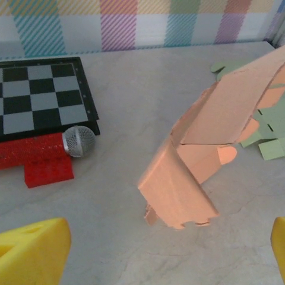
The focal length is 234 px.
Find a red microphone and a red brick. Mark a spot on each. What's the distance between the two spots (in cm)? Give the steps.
Red microphone: at (41, 151), depth ~ 33.8 cm
Red brick: at (49, 172), depth ~ 33.6 cm
Offset across the image ~ 3.2 cm
Depth offset = 33.8 - 33.6 = 0.2 cm
Total distance = sqrt(offset across the image**2 + depth offset**2) = sqrt(3.2**2 + 0.2**2) = 3.2 cm
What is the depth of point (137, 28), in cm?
58.7
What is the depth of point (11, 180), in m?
0.339
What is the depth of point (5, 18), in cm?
46.0
